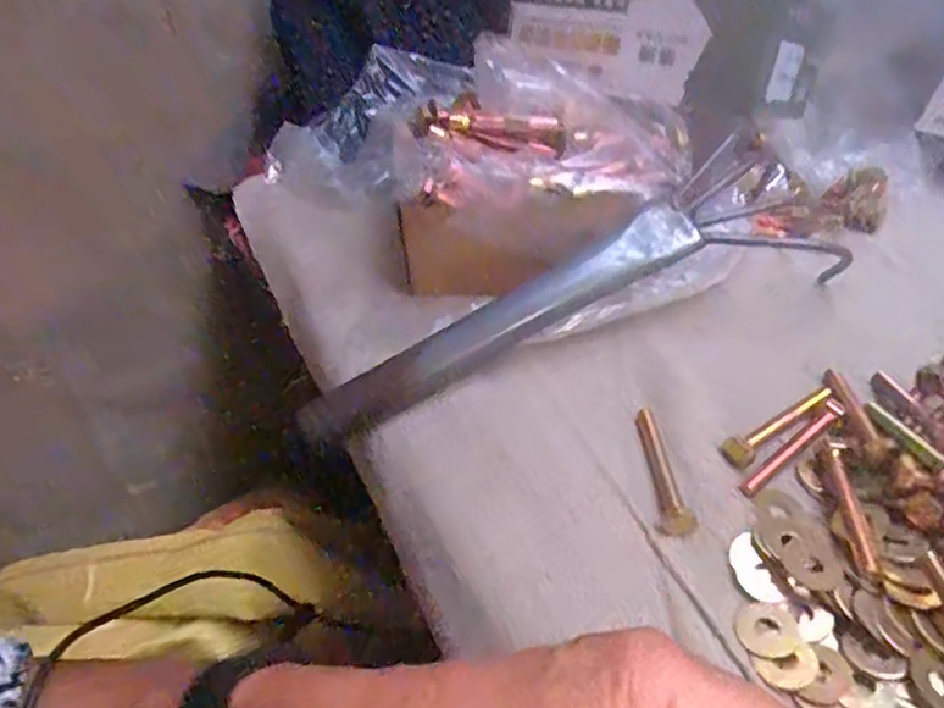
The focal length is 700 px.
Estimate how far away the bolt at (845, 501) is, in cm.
27.9
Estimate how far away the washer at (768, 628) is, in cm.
25.4
